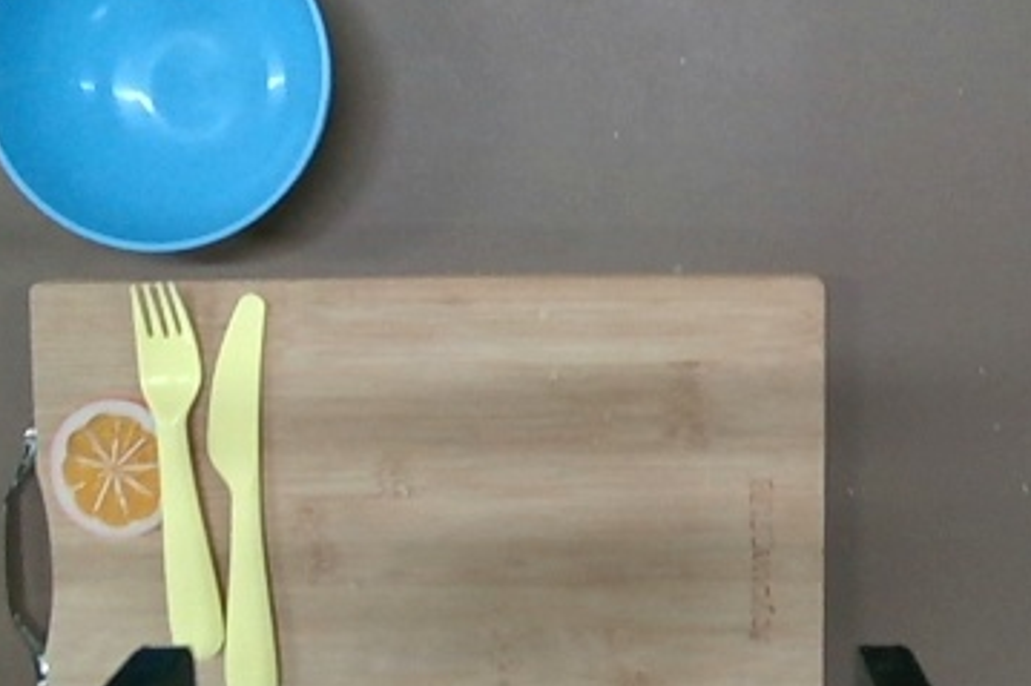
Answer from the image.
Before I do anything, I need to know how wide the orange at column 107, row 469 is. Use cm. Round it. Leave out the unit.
4
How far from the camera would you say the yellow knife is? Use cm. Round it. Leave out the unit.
46
